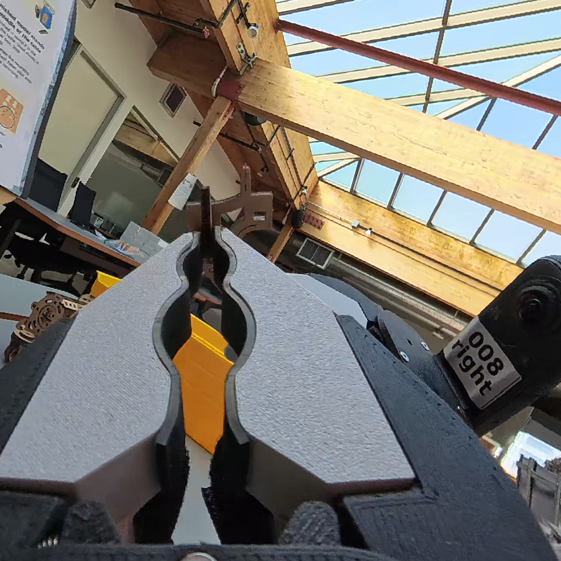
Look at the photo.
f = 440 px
The camera sees the surface at column 351, row 485 at a depth of 67 mm.
The camera is separated from the surface at column 238, row 285 by 105 mm.
The range offset of the surface at column 55, row 189 beyond the surface at column 157, row 315 is 2960 mm.
Going straight from the surface at column 526, row 160 to the surface at column 157, row 315 covers 5081 mm.
The surface at column 526, row 160 appears at a camera distance of 4516 mm.
